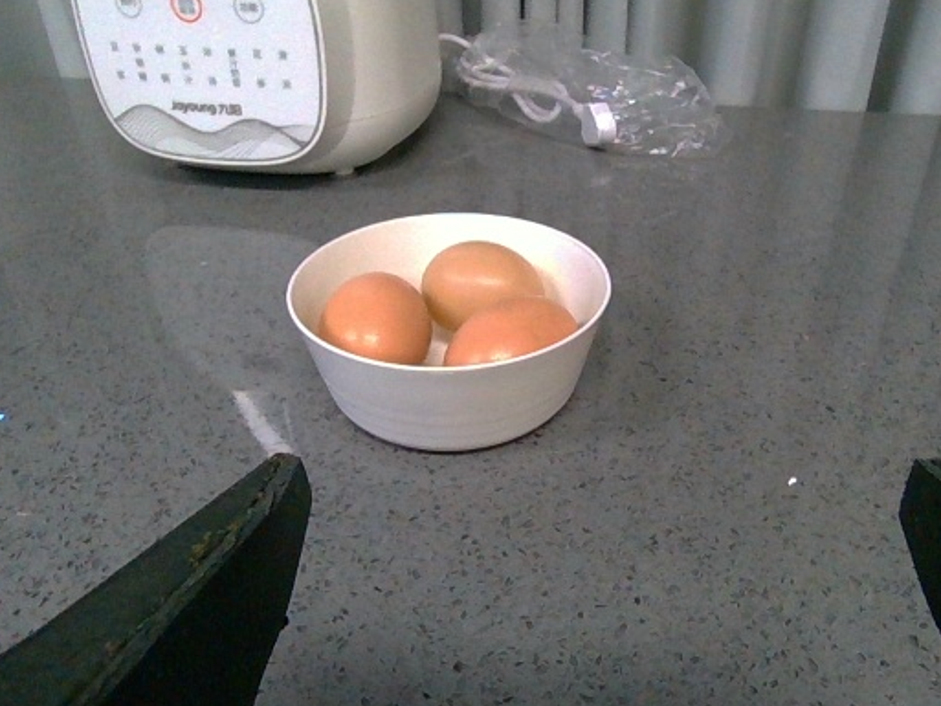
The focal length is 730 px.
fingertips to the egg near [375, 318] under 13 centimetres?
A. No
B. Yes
A
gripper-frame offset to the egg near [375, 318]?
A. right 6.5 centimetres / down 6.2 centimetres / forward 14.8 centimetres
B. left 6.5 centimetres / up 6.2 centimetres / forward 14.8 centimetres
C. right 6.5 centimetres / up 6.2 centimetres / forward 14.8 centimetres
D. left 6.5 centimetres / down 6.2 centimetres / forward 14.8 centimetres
D
